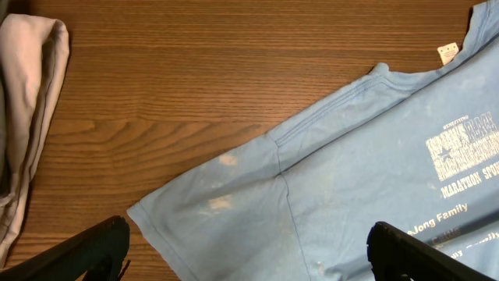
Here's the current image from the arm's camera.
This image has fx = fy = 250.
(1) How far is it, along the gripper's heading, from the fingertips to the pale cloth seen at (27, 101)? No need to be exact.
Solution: 17 cm
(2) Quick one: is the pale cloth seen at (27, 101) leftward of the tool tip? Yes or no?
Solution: yes
